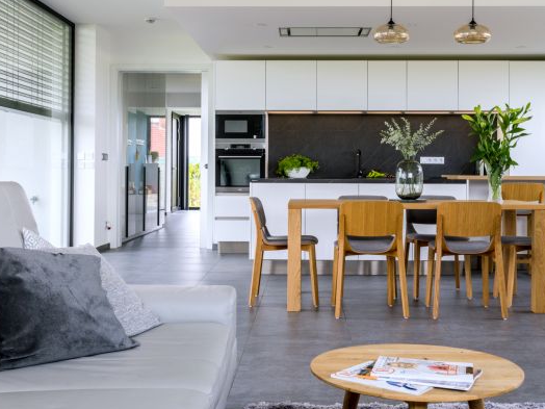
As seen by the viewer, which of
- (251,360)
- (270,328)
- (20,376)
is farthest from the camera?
(270,328)

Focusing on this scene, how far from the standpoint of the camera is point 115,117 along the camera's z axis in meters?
8.56

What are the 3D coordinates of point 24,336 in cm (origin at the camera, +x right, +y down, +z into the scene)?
(-75, 40, 199)

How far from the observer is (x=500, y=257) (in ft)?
14.7

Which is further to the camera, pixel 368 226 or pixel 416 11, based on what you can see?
pixel 416 11

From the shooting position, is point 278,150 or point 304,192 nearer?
point 304,192

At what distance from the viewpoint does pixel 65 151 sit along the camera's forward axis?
25.5 feet

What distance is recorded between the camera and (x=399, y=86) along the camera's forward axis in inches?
319

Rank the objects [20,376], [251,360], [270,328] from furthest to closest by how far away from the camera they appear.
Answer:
1. [270,328]
2. [251,360]
3. [20,376]

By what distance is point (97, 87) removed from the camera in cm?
793

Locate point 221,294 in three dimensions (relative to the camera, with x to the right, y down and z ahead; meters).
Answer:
(-0.21, 0.36, 2.67)

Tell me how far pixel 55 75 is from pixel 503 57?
5494 millimetres

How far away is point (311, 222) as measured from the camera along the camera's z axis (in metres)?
6.24

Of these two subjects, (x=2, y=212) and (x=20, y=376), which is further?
(x=2, y=212)

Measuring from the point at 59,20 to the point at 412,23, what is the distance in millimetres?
3999

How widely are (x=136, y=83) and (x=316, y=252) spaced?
432 centimetres

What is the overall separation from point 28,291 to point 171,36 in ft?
23.0

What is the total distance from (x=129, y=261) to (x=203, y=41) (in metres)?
2.60

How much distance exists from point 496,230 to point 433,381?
9.16 feet

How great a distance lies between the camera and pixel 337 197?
667 cm

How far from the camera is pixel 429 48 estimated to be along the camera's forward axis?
7712 millimetres

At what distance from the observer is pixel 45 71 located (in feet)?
23.5

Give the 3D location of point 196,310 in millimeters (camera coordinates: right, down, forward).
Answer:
(-301, 417, 2598)
